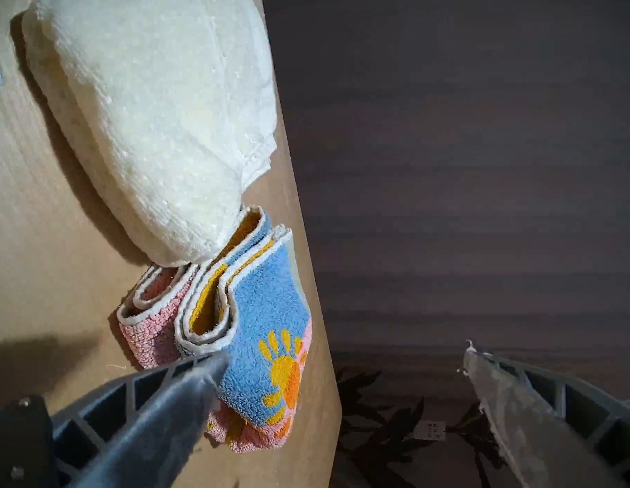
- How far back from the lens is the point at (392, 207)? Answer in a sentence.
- From the viewpoint of this photo, the point at (392, 207) is 104.5 cm away.
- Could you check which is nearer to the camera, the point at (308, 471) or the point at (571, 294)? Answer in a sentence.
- Of the point at (308, 471) and the point at (571, 294), the lower depth value goes to the point at (308, 471).
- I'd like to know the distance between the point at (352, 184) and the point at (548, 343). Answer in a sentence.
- As the crow flies, the point at (352, 184) to the point at (548, 343) is 100.2 cm.
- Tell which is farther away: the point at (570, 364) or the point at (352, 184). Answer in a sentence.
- Of the point at (570, 364) and the point at (352, 184), the more remote from the camera is the point at (570, 364).
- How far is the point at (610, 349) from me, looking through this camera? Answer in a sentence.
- Relative to the camera, the point at (610, 349) sits at a depth of 113.4 cm.
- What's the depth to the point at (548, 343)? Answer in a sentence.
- In this image, the depth of the point at (548, 343) is roughly 118.0 cm.
